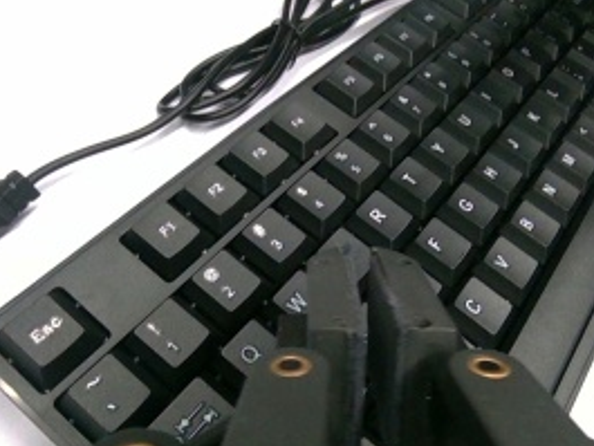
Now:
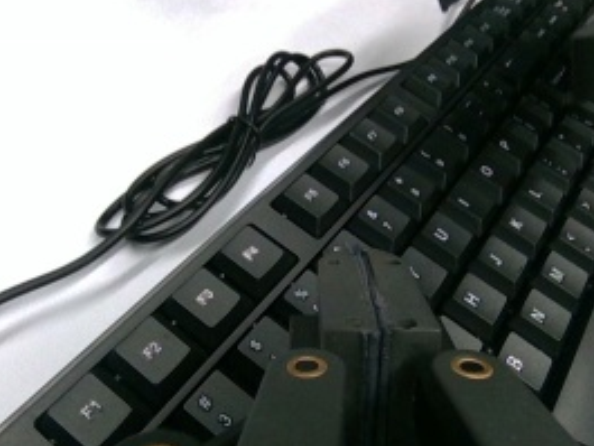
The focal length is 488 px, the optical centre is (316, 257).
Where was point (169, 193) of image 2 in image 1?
[218, 83]
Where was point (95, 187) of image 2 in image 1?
[153, 77]
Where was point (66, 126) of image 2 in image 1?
[126, 27]
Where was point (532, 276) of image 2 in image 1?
[544, 161]
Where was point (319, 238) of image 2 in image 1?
[354, 118]
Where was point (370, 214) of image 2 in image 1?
[401, 99]
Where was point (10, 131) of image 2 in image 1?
[77, 28]
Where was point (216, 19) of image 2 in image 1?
out of view
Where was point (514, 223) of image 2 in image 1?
[530, 115]
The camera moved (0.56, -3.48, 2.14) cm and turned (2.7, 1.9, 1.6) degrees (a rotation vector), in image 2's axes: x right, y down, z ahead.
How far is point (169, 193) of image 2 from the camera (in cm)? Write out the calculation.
Same point in image 1: (218, 83)
Lens distortion: small
Corrected for the turn = (218, 83) rotated by (-2.7, -1.9, -1.6) degrees = (198, 110)
Parallax in y = 110 - 193 = -83 px
Pixels from centre = 110 - 257 = -147 px
Depth = (focal length × move down - pixels from centre × move ahead) / parallax = (488 × (-3.48) - (-147) × 2.14) / (-83) = (-1698.24 - (-314.58)) / (-83) = -1383.66 / (-83) = 16.7 cm
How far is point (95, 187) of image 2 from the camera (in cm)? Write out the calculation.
Same point in image 1: (153, 77)
Lens distortion: small
Corrected for the turn = (153, 77) rotated by (-2.7, -1.9, -1.6) degrees = (133, 106)
Parallax in y = 106 - 187 = -81 px
Pixels from centre = 106 - 257 = -151 px
Depth = (focal length × move down - pixels from centre × move ahead) / parallax = (488 × (-3.48) - (-151) × 2.14) / (-81) = (-1698.24 - (-323.14)) / (-81) = -1375.1 / (-81) = 17.0 cm
